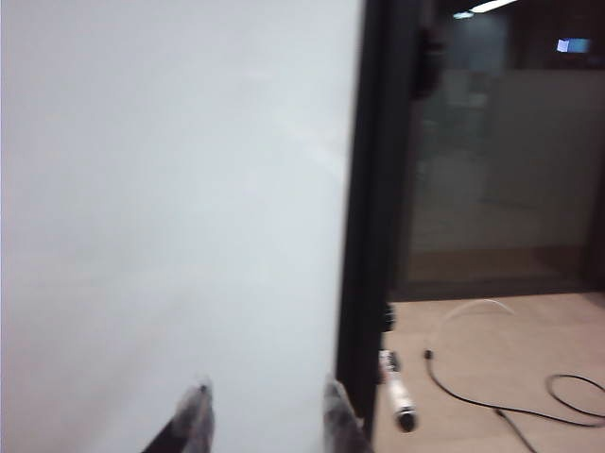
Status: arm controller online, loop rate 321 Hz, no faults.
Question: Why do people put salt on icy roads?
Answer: Salt lowers the freezing point of water, which helps the ice melt.

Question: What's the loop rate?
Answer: The loop rate is 321 Hz.

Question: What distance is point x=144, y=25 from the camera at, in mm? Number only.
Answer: 284

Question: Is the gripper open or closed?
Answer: It's open.

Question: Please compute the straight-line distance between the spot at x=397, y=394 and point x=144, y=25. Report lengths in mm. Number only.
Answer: 327

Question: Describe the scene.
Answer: A large white panel with a dark edge fills the left side of the view, with two blurry gripper fingertips in front of it at the bottom. On the right, a white cylindrical object and a dark cord lie on a light tan surface. Behind them is a dark, glassy area with lights near the top.

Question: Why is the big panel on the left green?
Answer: It isn't green; it's white.

